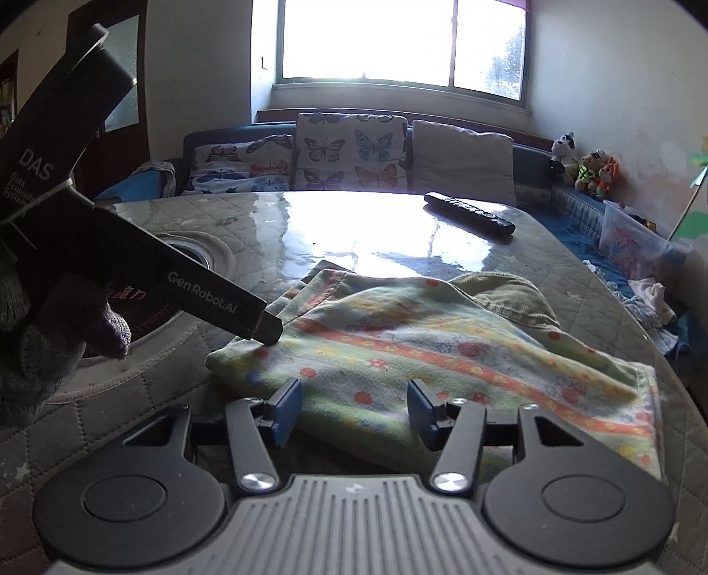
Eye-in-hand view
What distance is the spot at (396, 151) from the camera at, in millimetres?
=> 1607 millimetres
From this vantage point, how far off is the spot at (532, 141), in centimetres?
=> 188.7 centimetres
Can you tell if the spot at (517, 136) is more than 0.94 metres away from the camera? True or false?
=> True
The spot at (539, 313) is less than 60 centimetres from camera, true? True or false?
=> True
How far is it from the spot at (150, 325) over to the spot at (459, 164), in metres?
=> 1.728 metres
